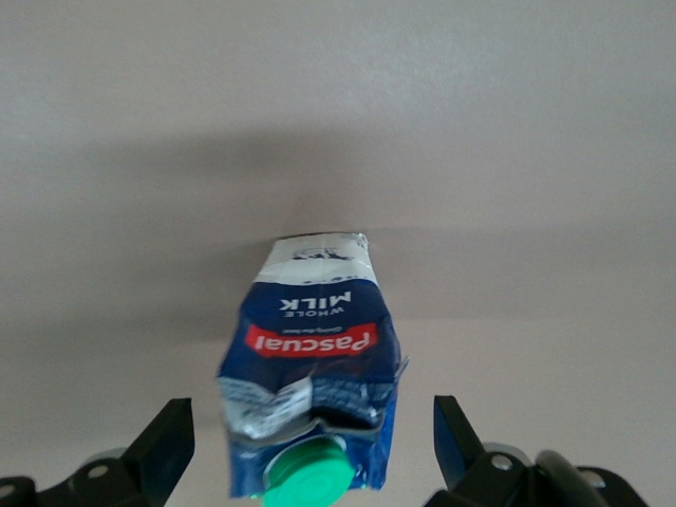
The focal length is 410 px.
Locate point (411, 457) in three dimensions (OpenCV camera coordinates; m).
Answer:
(0.069, 0.197, 0.395)

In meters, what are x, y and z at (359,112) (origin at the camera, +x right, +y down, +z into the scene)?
(0.014, -0.101, 0.290)

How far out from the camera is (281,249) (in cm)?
28.4

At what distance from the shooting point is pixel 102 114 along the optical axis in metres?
0.286

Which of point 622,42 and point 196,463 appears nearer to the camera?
point 622,42

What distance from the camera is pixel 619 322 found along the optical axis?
0.352m

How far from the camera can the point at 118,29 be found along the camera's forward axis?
0.269 m

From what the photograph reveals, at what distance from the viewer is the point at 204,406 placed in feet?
1.210

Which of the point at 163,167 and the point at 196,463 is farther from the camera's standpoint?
the point at 196,463

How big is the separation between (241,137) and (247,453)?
22.0 centimetres

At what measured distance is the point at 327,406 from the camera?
5.53 inches

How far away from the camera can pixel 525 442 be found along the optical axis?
393 millimetres

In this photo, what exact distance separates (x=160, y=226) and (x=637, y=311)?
15.84 inches

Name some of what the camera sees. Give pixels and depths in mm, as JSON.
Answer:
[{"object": "milk", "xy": [314, 354], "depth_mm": 156}]

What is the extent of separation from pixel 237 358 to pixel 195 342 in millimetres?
213

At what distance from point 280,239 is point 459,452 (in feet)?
0.749

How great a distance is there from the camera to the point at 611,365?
1.202 feet

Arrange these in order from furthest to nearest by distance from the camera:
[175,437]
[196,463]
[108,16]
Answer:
[196,463], [108,16], [175,437]
